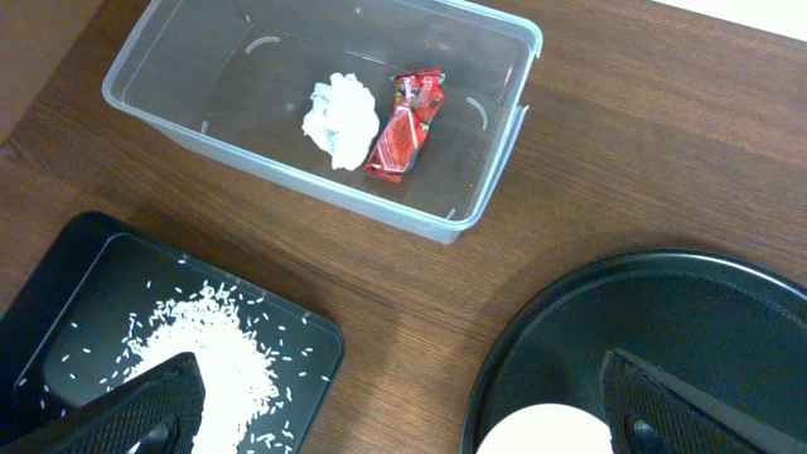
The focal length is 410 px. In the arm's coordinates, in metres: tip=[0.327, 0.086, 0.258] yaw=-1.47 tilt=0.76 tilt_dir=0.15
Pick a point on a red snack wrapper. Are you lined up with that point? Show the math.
Red snack wrapper: at (419, 86)
Where the gripper would land if it went straight down: (414, 361)
Error right in the image ≈ 0.004 m
Error up in the image ≈ 0.253 m
Image right, in the arm's axes = (cos(yaw), sin(yaw)) = (cos(-1.47), sin(-1.47)) = (0.101, -0.995)
Image up, in the arm's axes = (-sin(yaw), cos(yaw)) = (0.995, 0.101)
Move = error right × image right + error up × image up = 0.004 × (0.101, -0.995) + 0.253 × (0.995, 0.101) = (0.252, 0.022) m
Target = tip + move = (0.327, 0.086) + (0.252, 0.022) = (0.579, 0.108) m
Length of the move = √(0.252² + 0.022²) = 0.253 m
Lined up (within 0.02 m)? 0.253 ≥ 0.02, so no
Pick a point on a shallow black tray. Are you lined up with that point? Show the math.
Shallow black tray: at (687, 308)
Where the gripper would land if it went straight down: (414, 361)
Error right in the image ≈ 0.238 m
Error up in the image ≈ 0.046 m
Image right, in the arm's axes = (cos(yaw), sin(yaw)) = (cos(-1.47), sin(-1.47)) = (0.101, -0.995)
Image up, in the arm's axes = (-sin(yaw), cos(yaw)) = (0.995, 0.101)
Move = error right × image right + error up × image up = 0.238 × (0.101, -0.995) + 0.046 × (0.995, 0.101) = (0.070, -0.232) m
Target = tip + move = (0.327, 0.086) + (0.070, -0.232) = (0.397, -0.146) m
Length of the move = √(0.070² + (-0.232)²) = 0.242 m
Lined up (within 0.02 m)? 0.242 ≥ 0.02, so no
